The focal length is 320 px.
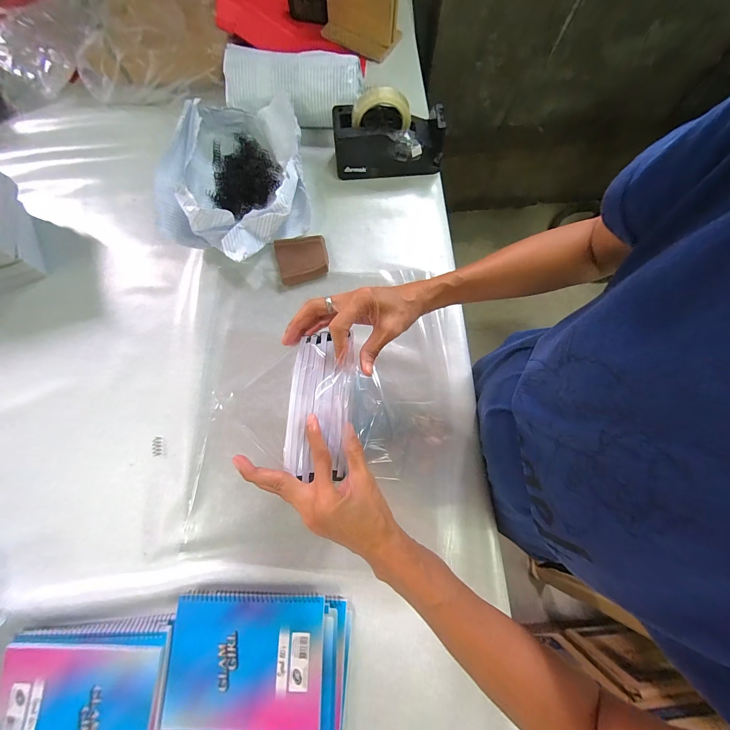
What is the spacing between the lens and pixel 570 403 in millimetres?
255

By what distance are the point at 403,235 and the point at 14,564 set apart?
2.678 ft

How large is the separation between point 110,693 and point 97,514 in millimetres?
225

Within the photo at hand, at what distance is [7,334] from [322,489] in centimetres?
66.1

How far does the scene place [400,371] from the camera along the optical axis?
0.543 metres

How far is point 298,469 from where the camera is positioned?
314mm

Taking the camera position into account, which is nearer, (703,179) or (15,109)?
(703,179)

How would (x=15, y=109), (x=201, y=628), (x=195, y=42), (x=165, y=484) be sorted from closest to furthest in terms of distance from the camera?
1. (x=201, y=628)
2. (x=165, y=484)
3. (x=195, y=42)
4. (x=15, y=109)

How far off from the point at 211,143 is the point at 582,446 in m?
0.788

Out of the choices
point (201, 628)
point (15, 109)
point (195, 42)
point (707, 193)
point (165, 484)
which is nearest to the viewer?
point (707, 193)

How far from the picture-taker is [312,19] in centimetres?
72.6

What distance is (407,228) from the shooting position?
60.6 centimetres

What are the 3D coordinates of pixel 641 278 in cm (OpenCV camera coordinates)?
(18.6, -5.8, 21.3)

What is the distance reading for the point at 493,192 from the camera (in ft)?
5.233

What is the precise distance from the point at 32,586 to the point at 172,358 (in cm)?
37.7

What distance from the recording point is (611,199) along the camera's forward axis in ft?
0.848

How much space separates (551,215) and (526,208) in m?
0.163

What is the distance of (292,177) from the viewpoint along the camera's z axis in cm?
57.3

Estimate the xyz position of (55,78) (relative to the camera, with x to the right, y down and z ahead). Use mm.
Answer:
(-688, -637, 704)

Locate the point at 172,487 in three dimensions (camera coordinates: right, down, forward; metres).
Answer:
(-0.303, 0.193, 0.499)

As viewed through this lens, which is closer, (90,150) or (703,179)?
(703,179)

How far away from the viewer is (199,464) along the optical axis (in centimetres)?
50.6

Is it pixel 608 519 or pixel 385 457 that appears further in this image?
pixel 385 457
